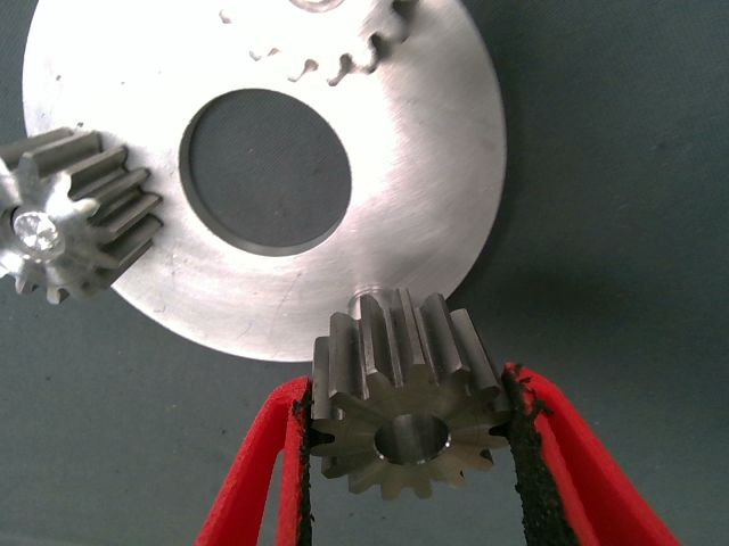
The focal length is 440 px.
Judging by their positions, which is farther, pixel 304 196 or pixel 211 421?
pixel 211 421

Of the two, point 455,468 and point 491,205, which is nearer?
point 455,468

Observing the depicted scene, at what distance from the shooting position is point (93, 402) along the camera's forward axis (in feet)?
0.59

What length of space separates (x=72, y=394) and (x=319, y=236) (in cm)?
12.9

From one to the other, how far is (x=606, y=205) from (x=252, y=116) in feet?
0.37

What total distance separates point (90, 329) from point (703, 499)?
275 mm

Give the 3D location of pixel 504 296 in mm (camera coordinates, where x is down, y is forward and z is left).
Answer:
(10, 152, -46)

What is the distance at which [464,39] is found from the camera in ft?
0.36

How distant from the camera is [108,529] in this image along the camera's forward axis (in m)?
0.22

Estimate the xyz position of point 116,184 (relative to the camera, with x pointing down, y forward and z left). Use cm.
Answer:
(-2.1, 11.3, 6.7)

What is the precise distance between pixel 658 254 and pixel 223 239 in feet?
0.47

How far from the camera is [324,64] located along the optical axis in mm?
89

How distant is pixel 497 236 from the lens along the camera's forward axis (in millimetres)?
141

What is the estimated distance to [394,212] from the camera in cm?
13.3

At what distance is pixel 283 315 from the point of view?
0.15 meters

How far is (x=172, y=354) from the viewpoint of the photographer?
16.7 cm

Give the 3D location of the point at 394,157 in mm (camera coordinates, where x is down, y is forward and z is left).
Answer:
(-31, 125, -7)

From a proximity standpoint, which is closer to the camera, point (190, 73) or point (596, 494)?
point (596, 494)

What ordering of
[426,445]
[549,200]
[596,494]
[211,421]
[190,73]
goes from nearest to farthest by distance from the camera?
[596,494] < [426,445] < [190,73] < [549,200] < [211,421]

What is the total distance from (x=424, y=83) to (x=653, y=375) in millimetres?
142

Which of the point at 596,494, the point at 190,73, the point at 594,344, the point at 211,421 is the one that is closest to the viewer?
the point at 596,494

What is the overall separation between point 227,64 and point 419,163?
58 mm

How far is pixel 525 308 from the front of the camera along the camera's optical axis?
0.506ft
